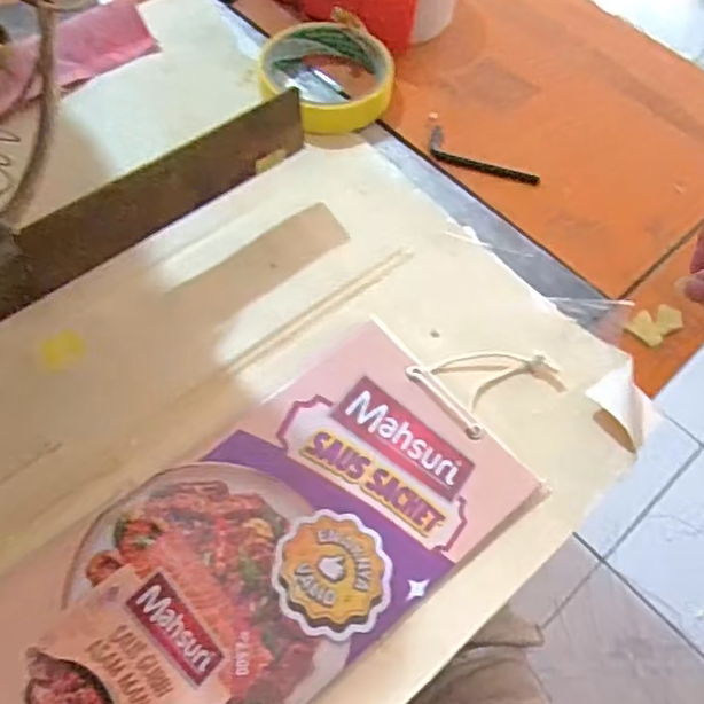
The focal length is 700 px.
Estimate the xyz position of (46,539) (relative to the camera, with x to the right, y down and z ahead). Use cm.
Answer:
(-13.9, 8.6, 32.0)

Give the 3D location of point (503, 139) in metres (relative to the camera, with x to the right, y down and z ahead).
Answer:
(0.102, -0.143, 0.471)

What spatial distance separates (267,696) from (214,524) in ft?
0.253

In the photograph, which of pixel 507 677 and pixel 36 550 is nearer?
pixel 36 550

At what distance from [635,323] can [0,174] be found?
13.26 inches

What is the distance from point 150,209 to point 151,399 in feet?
0.324

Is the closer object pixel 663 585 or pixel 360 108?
pixel 360 108

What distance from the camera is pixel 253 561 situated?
31.8cm

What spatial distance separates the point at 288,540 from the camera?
323 mm

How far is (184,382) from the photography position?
1.198ft

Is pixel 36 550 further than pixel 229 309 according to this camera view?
No

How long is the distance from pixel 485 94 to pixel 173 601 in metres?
0.380

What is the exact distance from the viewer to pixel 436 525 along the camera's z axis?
1.081 ft

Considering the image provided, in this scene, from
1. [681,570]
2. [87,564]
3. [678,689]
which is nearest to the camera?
[87,564]

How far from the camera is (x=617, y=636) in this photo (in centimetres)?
109.2

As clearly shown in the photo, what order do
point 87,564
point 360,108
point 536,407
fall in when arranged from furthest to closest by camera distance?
point 360,108, point 536,407, point 87,564

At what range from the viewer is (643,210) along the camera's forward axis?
44.8 cm

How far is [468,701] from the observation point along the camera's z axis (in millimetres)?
453

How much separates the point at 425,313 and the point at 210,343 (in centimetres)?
12.0

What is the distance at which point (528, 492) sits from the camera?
0.339 meters

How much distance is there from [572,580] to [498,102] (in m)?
0.875

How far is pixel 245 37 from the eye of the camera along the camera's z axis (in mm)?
509

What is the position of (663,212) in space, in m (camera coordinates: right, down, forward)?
(0.199, -0.089, 0.449)
